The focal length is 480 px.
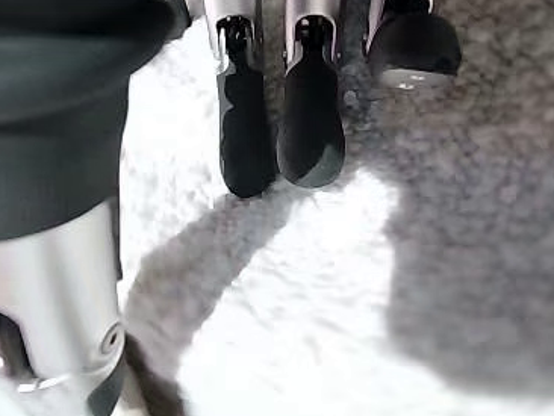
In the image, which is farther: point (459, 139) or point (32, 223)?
point (459, 139)

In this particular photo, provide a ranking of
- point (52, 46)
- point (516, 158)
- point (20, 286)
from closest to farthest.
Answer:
point (52, 46), point (20, 286), point (516, 158)

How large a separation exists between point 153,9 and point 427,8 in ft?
0.248

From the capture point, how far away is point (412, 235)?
11.9 cm

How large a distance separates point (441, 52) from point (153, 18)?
0.071 metres

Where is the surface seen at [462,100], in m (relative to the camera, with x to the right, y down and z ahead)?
(0.046, -0.027, 0.120)

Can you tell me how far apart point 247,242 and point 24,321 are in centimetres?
7.0

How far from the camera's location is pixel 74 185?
2.63 inches

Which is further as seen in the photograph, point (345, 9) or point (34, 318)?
point (345, 9)

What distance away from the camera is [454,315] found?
114 mm

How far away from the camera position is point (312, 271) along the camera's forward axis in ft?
0.424

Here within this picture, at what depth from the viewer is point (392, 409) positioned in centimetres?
12.0

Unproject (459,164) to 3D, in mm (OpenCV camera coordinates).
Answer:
(43, -11, 117)

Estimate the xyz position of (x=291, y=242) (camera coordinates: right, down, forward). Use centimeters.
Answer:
(0.4, 0.9, 13.2)

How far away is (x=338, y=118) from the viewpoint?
0.390 feet

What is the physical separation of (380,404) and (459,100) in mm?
77

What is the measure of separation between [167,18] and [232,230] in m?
0.086

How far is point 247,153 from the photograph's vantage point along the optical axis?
13.3 centimetres

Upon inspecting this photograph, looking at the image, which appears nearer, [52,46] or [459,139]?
[52,46]

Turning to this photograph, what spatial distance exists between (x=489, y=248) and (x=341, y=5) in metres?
0.069

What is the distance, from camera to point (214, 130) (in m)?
0.149

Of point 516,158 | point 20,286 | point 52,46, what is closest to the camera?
point 52,46

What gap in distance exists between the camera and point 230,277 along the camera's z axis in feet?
0.452
